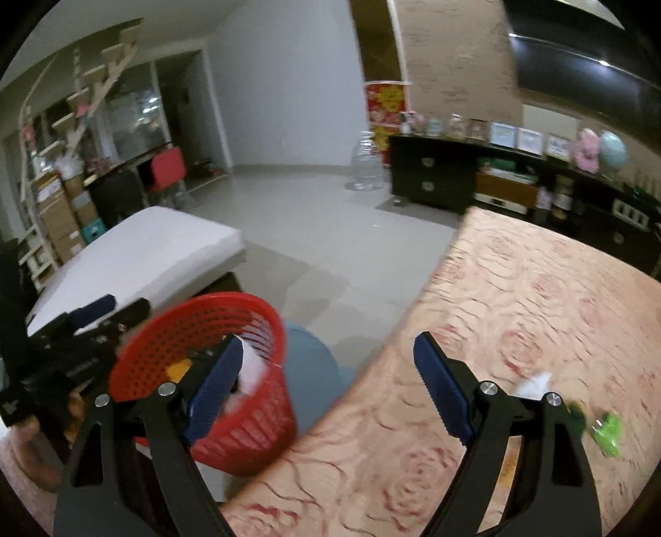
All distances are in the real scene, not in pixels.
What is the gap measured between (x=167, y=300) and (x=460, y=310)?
517 mm

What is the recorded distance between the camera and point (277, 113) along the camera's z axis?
7.378 feet

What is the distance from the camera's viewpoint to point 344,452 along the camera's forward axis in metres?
0.18

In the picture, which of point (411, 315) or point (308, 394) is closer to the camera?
point (411, 315)

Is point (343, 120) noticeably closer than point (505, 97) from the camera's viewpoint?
No

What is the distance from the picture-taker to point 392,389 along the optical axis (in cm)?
22.8

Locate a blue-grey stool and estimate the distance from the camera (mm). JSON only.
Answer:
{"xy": [314, 372], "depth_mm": 386}

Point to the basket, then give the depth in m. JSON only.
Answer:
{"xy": [248, 434], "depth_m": 0.175}

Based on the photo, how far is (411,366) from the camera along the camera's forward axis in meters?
0.24

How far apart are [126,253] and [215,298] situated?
49.4cm

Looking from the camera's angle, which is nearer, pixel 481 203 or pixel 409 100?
pixel 481 203

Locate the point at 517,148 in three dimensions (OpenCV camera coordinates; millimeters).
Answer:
(904, -593, 864)

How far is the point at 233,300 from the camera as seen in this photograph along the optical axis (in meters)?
0.29

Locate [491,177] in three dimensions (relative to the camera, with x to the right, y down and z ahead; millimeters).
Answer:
(824, -482, 1033)

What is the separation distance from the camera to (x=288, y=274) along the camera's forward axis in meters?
1.10

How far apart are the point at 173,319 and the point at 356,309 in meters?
0.67

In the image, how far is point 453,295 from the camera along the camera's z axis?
315mm

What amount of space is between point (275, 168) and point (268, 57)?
1.33 metres

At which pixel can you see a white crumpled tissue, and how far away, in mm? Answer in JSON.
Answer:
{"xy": [534, 381], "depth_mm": 168}

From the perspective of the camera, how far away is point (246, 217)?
69.43 inches

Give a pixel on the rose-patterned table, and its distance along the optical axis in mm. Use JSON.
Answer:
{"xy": [537, 289], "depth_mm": 287}
